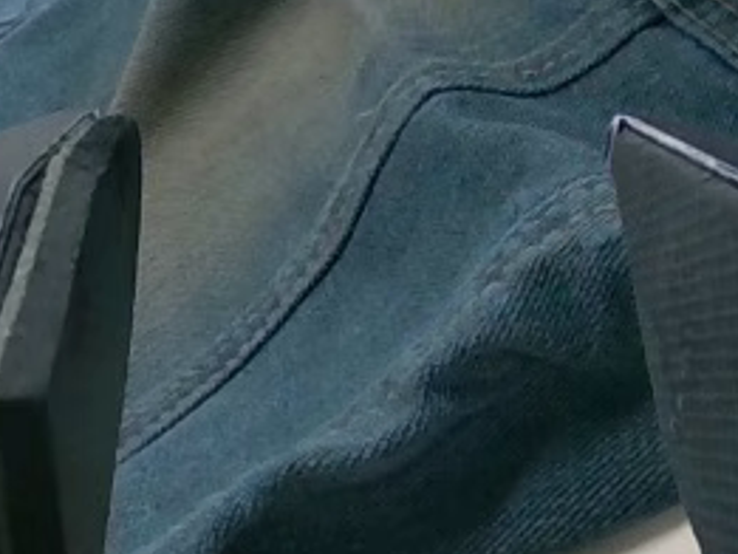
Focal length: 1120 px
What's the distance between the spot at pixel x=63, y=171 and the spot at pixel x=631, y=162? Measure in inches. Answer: 2.0 inches
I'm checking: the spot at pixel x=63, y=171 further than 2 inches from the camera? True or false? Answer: True
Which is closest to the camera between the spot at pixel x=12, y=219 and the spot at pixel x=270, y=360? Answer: The spot at pixel x=12, y=219
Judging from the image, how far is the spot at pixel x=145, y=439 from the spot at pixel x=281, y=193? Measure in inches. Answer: 2.5 inches
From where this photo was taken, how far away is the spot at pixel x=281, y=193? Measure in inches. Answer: 10.3 inches
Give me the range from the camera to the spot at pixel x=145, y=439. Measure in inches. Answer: 9.8 inches
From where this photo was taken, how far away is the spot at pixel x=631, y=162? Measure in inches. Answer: 3.9 inches
